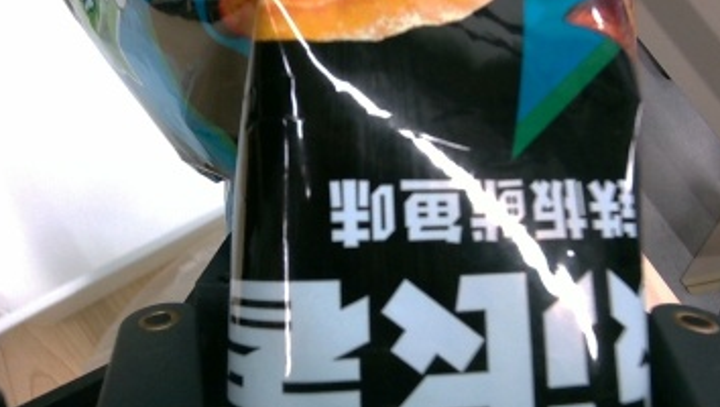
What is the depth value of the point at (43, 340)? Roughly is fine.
From the viewpoint of this photo, the point at (43, 340) is 0.23 meters away.
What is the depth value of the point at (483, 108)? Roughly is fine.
Seen from the camera, the point at (483, 108) lies at a depth of 0.06 meters.
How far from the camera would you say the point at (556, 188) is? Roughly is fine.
The camera's distance to the point at (556, 188) comes out to 0.06 meters.
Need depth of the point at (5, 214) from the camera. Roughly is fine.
The point at (5, 214) sits 0.24 meters from the camera.
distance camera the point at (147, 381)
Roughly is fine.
From where the picture was taken, the point at (147, 381) is about 0.06 meters away.
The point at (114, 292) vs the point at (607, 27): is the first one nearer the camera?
no
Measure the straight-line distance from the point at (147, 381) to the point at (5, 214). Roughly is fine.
The point at (147, 381) and the point at (5, 214) are 0.25 meters apart.
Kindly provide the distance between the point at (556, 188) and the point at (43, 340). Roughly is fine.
Taking depth into account, the point at (556, 188) and the point at (43, 340) are 0.27 meters apart.
